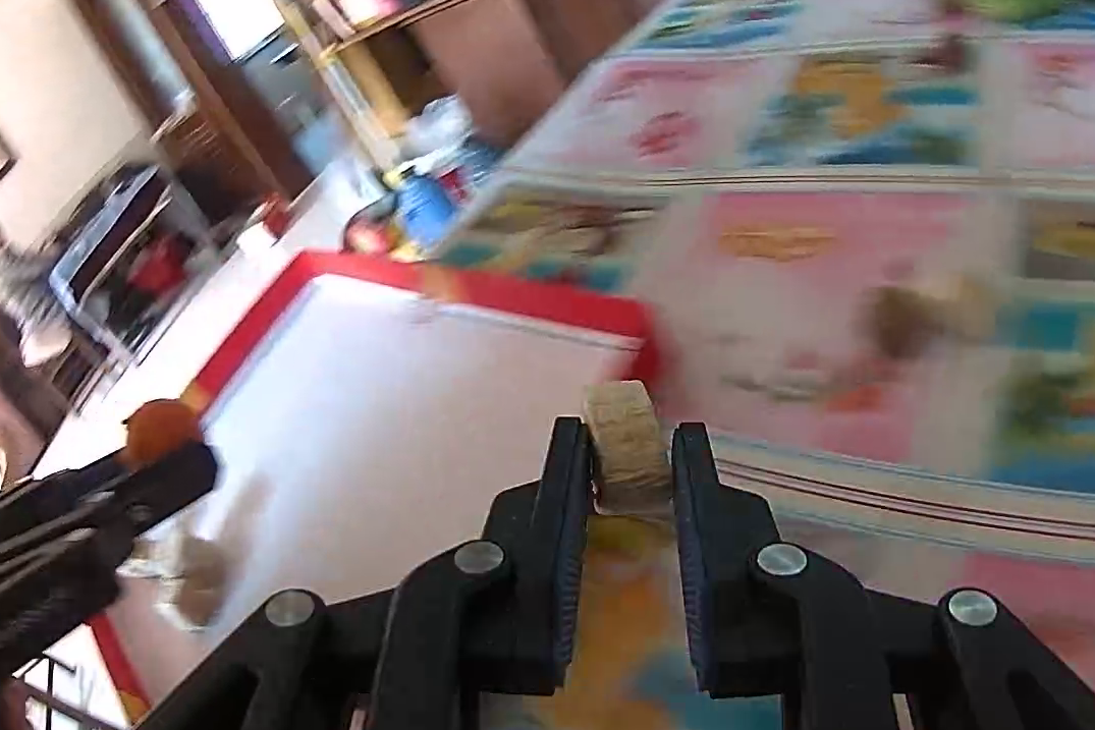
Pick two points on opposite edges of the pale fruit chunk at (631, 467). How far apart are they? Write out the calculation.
Actual span ≈ 2.8 cm
Endpoints: (617, 381), (640, 517)
Apparent span = sqrt((640 - 617)^2 + (517 - 381)^2) = 138 px
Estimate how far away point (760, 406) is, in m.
0.210
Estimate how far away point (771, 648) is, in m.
0.066
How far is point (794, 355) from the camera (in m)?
0.220
